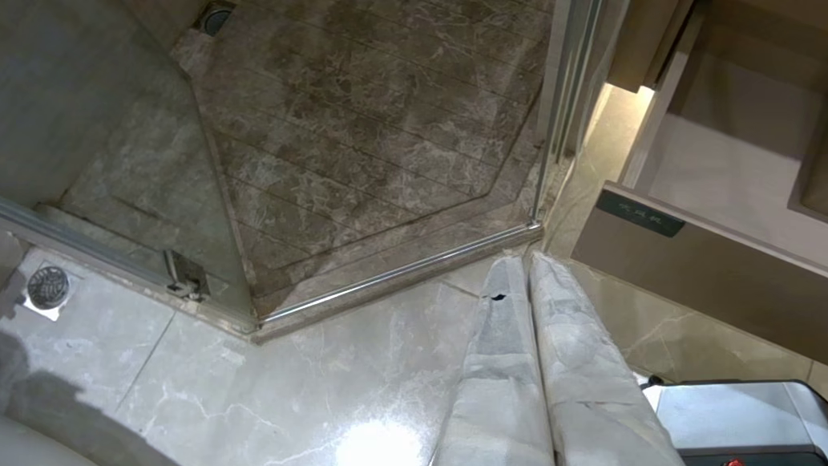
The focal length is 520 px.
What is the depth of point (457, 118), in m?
1.031
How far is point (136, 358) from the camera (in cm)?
91.1
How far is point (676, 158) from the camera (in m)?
0.782
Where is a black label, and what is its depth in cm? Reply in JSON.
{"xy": [627, 209], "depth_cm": 56.0}
